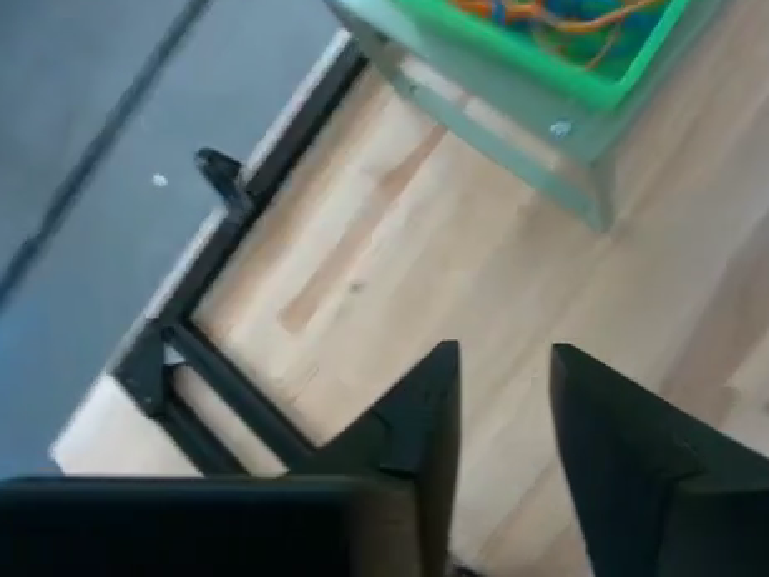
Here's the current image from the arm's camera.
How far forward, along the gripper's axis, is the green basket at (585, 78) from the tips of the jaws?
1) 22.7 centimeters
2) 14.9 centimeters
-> 2)
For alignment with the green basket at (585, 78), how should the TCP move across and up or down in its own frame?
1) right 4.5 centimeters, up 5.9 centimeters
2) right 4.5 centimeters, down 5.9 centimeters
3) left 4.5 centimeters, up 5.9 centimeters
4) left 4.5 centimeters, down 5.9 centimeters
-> 1)
